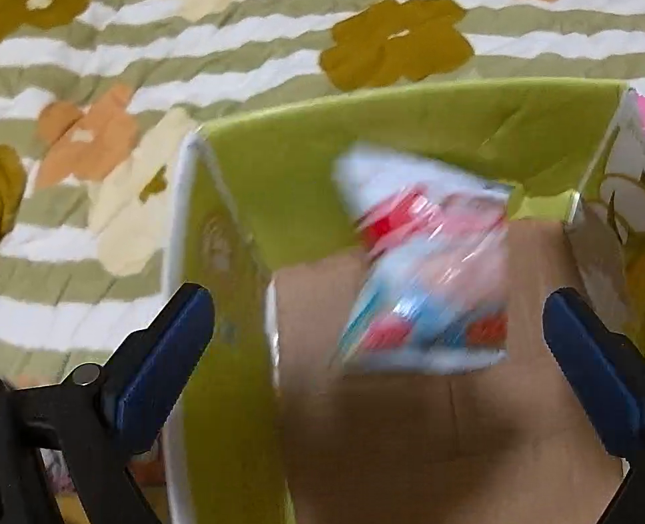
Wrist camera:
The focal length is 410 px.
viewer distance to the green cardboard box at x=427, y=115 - 197 mm
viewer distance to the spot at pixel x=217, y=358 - 184 mm
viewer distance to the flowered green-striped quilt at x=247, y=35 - 642 mm
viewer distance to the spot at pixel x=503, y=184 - 243 mm
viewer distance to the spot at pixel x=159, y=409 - 87 mm
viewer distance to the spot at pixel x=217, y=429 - 170 mm
